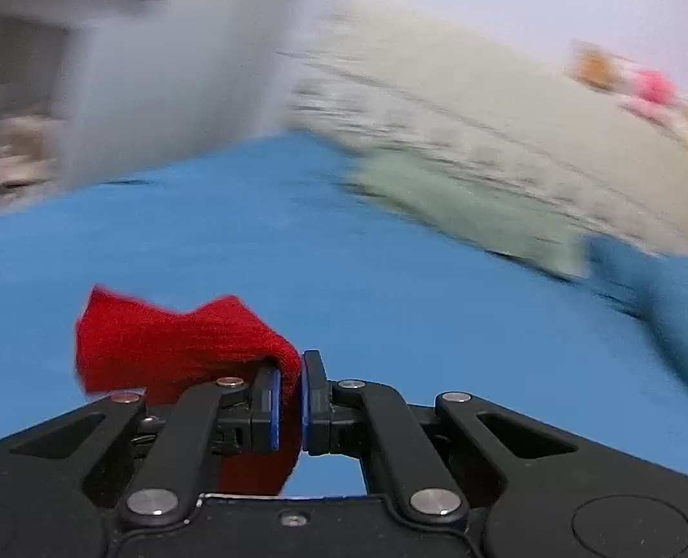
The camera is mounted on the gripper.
From where the picture was taken, the spot at pixel column 403, row 440 is about 0.082 m away.
The scene depth at the spot at pixel column 660, row 368 is 0.857 m.
The picture puts the spot at pixel column 593, row 246 at a depth of 1.426 m.
As far as I can tell, the spot at pixel column 567, row 13 is 1.412 m from the camera.
As far as I can tell, the spot at pixel column 77, row 236 is 0.464 m from the camera.
Along the camera's viewing axis, the spot at pixel column 478, row 250 is 1.103 m out.
Along the camera's viewing axis, the spot at pixel column 619, row 368 is 0.777 m out.
The distance of the spot at pixel column 660, row 368 from the spot at pixel column 619, row 368 is about 0.190 m.
